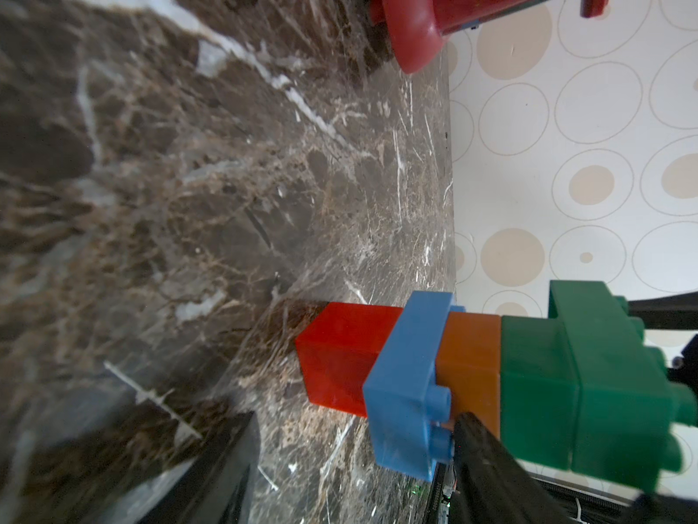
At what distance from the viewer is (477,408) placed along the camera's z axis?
0.305 ft

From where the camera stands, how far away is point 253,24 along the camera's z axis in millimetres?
103

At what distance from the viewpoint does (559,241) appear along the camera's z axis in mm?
508

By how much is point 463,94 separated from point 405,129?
33.9 centimetres

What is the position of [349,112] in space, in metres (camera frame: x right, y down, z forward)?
(0.000, -0.079, 0.166)

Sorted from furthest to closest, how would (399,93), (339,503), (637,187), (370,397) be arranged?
(637,187) > (399,93) > (339,503) > (370,397)

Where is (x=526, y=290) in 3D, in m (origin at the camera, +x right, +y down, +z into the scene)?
(0.338, 0.051, 0.552)

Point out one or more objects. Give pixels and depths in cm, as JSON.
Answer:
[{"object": "orange brick", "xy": [472, 359], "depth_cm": 9.4}, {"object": "blue plate", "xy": [405, 385], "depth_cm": 8.8}]

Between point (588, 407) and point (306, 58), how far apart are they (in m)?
0.156

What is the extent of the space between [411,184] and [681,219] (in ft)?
1.535

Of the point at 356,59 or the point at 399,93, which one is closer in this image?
the point at 356,59

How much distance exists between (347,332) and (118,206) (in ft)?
0.278

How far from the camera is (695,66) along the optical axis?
1.273 ft

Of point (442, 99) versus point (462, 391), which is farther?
point (442, 99)

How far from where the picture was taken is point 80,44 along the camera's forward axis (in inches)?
2.41

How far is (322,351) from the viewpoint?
0.387ft

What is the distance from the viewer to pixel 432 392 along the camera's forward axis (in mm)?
87

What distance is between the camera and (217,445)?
0.259 ft
